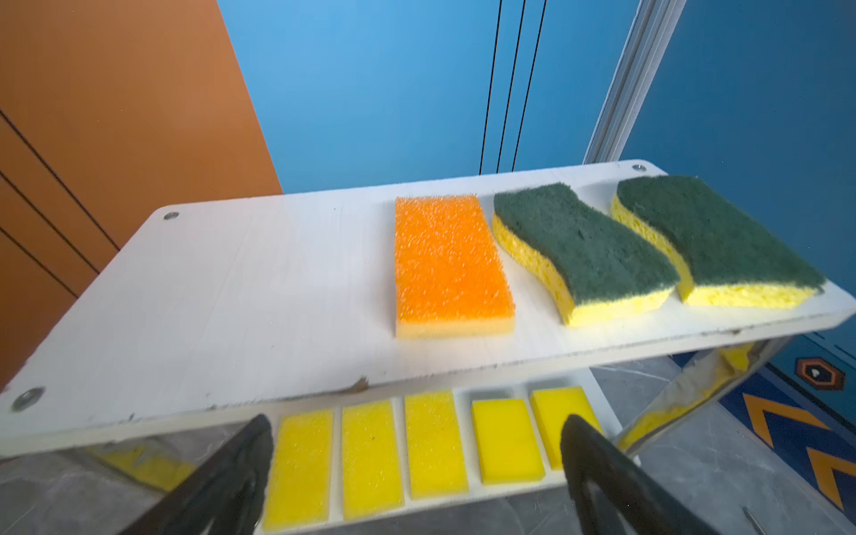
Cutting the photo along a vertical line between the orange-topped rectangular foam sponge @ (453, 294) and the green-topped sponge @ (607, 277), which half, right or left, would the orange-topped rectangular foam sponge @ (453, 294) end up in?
left
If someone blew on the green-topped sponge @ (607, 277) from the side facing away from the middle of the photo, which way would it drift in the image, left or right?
left
